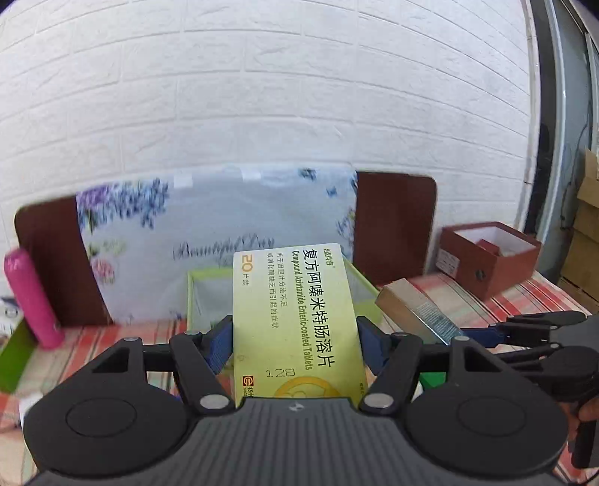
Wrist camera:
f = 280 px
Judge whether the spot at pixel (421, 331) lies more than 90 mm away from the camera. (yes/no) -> Yes
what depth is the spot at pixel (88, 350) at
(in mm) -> 367 mm
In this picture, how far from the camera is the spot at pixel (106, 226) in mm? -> 372 mm
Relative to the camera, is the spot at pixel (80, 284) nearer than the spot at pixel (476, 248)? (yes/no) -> Yes
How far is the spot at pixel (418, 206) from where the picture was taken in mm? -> 545 mm
